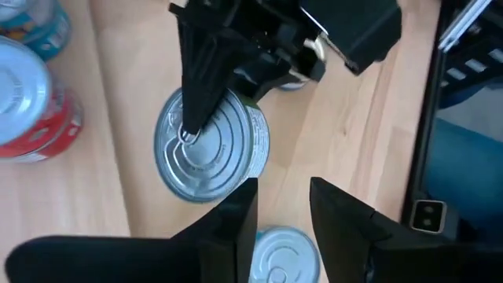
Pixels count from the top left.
In the plane at right angles to the fingers, the tool must move to align with the silvery lid at x=25, y=75 by 17 cm to the left and 4 cm up.
Measured at the fingertips, my distance to the round silver-lidded tin at x=207, y=161 is 8 cm.
The blue-label tin at x=27, y=15 lies ahead of the gripper tips, along the gripper axis, by 12 cm.
Seen from the hand camera, aiming at the blue-label tin at x=27, y=15 calls for a shift up.
Lining my fingers up with the blue-label tin at x=27, y=15 takes a sideways move of 19 cm to the left.
